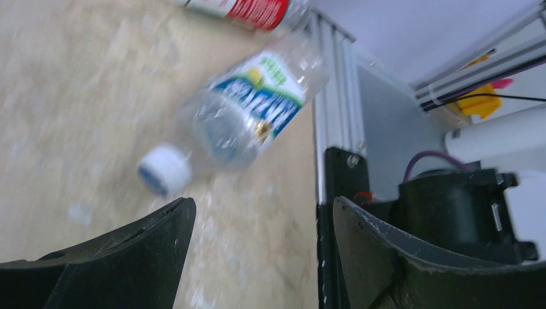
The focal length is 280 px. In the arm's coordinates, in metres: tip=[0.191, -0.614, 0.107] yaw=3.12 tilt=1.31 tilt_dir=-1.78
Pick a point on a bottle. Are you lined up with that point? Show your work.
Bottle: at (239, 111)
Where the gripper would land if it went straight down: (199, 224)
Error right in the picture ≈ -0.007 m (measured in the arm's xy plane; from this camera angle, the point appears right of the landing spot)
Error up in the picture ≈ 0.063 m
Picture right, in the arm's axes = (cos(yaw), sin(yaw)) = (cos(3.12), sin(3.12)) = (-1.000, 0.022)
Picture up, in the arm's axes = (-sin(yaw), cos(yaw)) = (-0.022, -1.000)
Move = error right × picture right + error up × picture up = -0.007 × (-1.000, 0.022) + 0.063 × (-0.022, -1.000) = (0.006, -0.063) m
Target = tip + move = (0.191, -0.614) + (0.006, -0.063) = (0.197, -0.677) m
Distance to move = √(0.006² + (-0.063)²) = 0.063 m
Lined up (within 0.02 m)? 0.063 ≥ 0.02, so no
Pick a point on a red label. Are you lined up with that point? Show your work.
Red label: at (260, 13)
Where the gripper would land if it went straight down: (199, 224)
Error right in the picture ≈ 0.018 m
Error up in the picture ≈ 0.194 m
Picture right, in the arm's axes = (cos(yaw), sin(yaw)) = (cos(3.12), sin(3.12)) = (-1.000, 0.022)
Picture up, in the arm's axes = (-sin(yaw), cos(yaw)) = (-0.022, -1.000)
Move = error right × picture right + error up × picture up = 0.018 × (-1.000, 0.022) + 0.194 × (-0.022, -1.000) = (-0.022, -0.194) m
Target = tip + move = (0.191, -0.614) + (-0.022, -0.194) = (0.169, -0.808) m
Distance to move = √((-0.022)² + (-0.194)²) = 0.195 m
Lined up (within 0.02 m)? 0.195 ≥ 0.02, so no
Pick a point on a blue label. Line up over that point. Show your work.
Blue label: at (270, 104)
Where the gripper would land if it went straight down: (199, 224)
Error right in the picture ≈ 0.017 m
Error up in the picture ≈ 0.079 m
Picture right, in the arm's axes = (cos(yaw), sin(yaw)) = (cos(3.12), sin(3.12)) = (-1.000, 0.022)
Picture up, in the arm's axes = (-sin(yaw), cos(yaw)) = (-0.022, -1.000)
Move = error right × picture right + error up × picture up = 0.017 × (-1.000, 0.022) + 0.079 × (-0.022, -1.000) = (-0.019, -0.079) m
Target = tip + move = (0.191, -0.614) + (-0.019, -0.079) = (0.172, -0.693) m
Distance to move = √((-0.019)² + (-0.079)²) = 0.081 m
Lined up already (within 0.02 m)? 0.081 ≥ 0.02, so no
